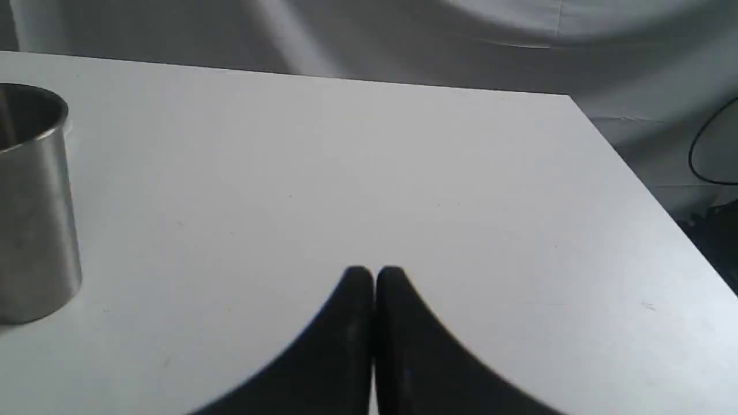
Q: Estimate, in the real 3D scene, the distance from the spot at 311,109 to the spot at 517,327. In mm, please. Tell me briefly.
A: roughly 356 millimetres
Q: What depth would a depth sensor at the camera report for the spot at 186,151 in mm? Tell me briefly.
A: Roughly 491 millimetres from the viewpoint.
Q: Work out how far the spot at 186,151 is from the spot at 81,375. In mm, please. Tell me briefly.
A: 248 millimetres or so.
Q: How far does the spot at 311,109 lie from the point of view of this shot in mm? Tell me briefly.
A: 607 millimetres.
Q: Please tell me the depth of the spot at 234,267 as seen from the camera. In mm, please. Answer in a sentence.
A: I'd estimate 372 millimetres.
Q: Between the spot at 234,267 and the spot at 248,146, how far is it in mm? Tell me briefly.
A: 176 millimetres or so.
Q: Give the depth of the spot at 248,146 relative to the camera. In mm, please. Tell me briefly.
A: 515 millimetres or so.
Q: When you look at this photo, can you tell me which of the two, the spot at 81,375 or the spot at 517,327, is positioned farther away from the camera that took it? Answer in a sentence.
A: I'd go with the spot at 517,327.
